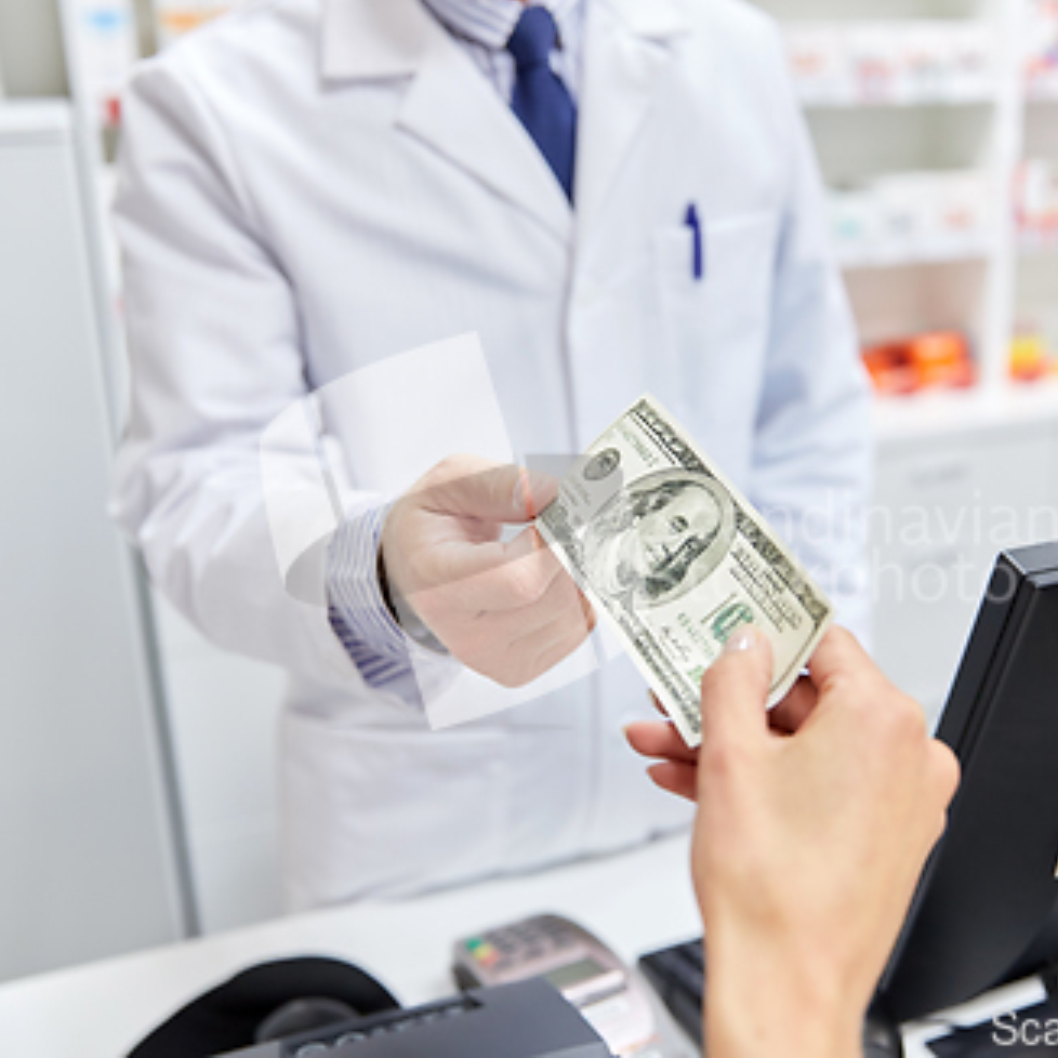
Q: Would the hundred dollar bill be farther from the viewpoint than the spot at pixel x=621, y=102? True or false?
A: false
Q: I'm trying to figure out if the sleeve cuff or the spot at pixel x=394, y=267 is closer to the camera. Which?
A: sleeve cuff
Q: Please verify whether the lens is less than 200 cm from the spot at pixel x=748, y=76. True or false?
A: true
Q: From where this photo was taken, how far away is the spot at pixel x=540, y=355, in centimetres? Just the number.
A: 96.7
